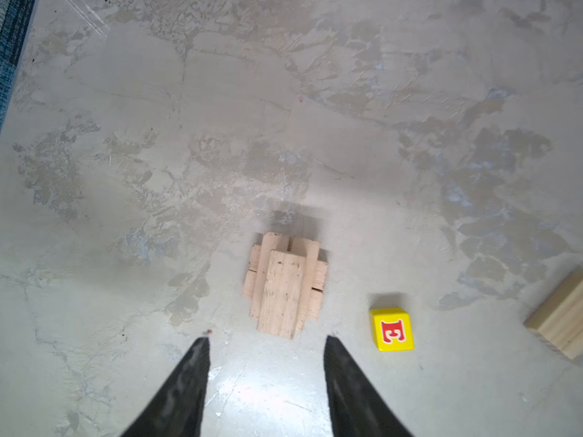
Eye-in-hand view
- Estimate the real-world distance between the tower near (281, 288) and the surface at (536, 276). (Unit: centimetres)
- 22.3 centimetres
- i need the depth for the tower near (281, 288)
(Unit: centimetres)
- 19.4 centimetres
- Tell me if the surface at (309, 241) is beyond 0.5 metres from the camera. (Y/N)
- N
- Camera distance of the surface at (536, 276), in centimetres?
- 23.7 centimetres
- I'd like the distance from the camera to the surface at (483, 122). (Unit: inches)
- 10.0 inches
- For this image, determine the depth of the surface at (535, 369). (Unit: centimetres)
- 23.1 centimetres
